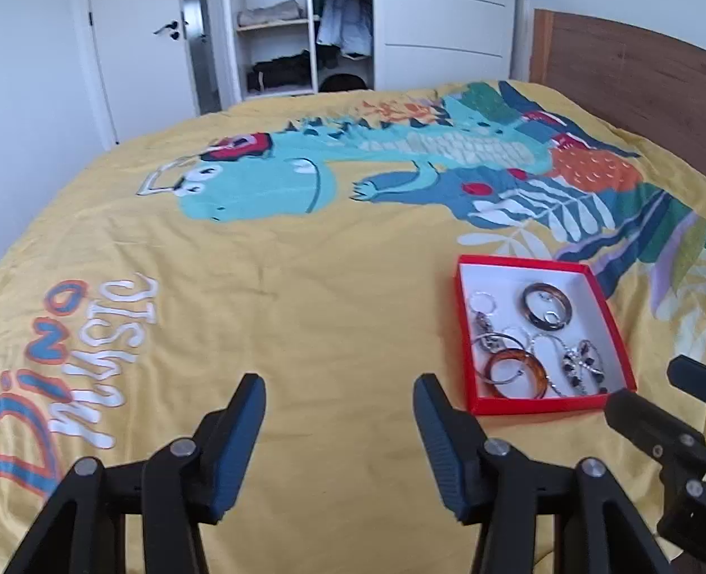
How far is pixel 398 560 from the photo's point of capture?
0.689 feet

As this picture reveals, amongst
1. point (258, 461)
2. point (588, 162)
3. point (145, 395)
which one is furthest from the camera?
point (588, 162)

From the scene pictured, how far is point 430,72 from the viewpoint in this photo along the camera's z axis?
1429 millimetres

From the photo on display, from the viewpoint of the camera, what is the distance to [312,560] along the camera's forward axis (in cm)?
20.9

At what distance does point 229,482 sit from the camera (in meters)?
0.074

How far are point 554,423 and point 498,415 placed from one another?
62mm

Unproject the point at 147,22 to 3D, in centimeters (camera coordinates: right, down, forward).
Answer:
(-111.5, -147.4, 123.2)

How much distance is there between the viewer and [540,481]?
0.068m

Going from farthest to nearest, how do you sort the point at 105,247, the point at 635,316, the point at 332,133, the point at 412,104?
1. the point at 412,104
2. the point at 332,133
3. the point at 105,247
4. the point at 635,316

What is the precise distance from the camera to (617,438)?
0.259 metres

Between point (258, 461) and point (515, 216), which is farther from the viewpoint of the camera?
point (515, 216)

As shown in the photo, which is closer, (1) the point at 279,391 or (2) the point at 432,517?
(2) the point at 432,517

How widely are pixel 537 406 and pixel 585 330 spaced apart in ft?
0.522

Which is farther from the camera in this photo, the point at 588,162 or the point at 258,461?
the point at 588,162

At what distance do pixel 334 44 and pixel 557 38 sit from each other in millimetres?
1021

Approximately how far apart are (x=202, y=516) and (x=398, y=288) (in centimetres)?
39.3

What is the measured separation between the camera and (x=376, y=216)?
1.812 feet

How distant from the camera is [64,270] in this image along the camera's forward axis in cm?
47.2

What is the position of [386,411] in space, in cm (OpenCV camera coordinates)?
(3.3, 11.9, 31.6)

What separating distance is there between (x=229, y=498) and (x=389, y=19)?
5.692 feet

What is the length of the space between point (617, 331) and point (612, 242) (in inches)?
10.07

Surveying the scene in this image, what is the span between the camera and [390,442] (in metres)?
0.292

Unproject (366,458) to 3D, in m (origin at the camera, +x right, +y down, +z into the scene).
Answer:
(0.013, 0.152, 0.281)
